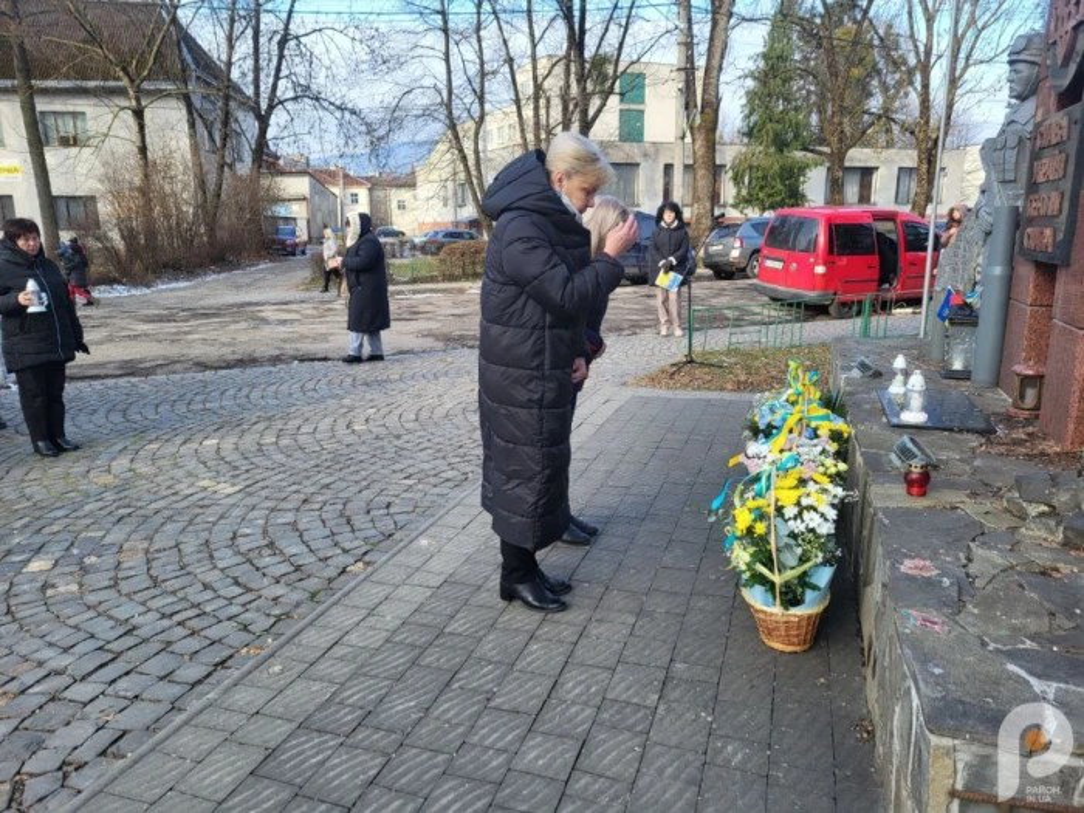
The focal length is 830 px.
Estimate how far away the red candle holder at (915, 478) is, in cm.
316.6
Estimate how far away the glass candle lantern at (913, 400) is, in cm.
418.4
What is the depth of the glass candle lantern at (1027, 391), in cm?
439.1
